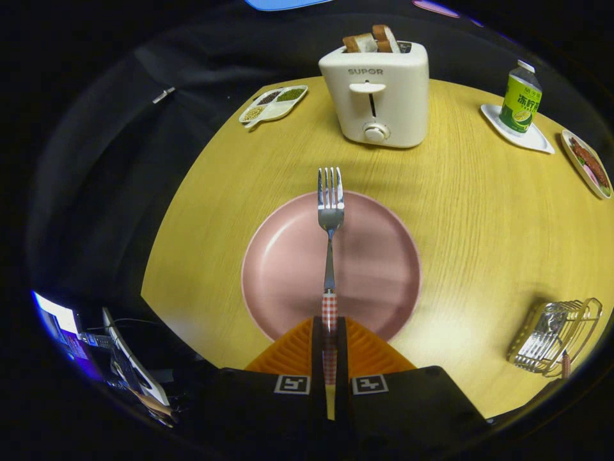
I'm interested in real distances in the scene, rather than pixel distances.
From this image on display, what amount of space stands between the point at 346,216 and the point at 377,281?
0.09m

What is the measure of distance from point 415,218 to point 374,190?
0.224 ft

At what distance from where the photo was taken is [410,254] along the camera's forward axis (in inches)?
7.86

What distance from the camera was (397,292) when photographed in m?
0.19

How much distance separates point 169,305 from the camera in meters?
0.32

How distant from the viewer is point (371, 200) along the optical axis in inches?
8.76

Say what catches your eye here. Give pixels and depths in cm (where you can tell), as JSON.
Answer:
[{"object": "round wooden table", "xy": [481, 218], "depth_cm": 18.9}, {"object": "steel fork", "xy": [330, 211], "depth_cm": 17.9}, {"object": "white toaster", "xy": [375, 96], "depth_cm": 18.4}, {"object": "silver wire cutlery holder", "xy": [554, 335]}, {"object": "round pink plate", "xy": [276, 268], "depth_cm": 25.4}]

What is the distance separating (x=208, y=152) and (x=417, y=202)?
0.49 metres

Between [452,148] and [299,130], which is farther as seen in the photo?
[299,130]

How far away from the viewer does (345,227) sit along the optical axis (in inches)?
9.57

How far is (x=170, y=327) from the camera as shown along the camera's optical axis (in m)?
0.30

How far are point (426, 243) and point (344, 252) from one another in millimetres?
95

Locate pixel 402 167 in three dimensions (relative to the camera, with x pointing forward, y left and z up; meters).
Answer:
(0.256, -0.129, 0.102)

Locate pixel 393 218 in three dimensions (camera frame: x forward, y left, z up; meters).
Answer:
(0.213, -0.092, 0.016)

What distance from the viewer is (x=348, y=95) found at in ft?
0.66

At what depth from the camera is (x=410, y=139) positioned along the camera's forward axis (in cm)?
23.6

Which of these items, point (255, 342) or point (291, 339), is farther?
point (255, 342)

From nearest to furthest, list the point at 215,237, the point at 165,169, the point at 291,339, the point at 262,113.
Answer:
the point at 291,339 → the point at 215,237 → the point at 262,113 → the point at 165,169
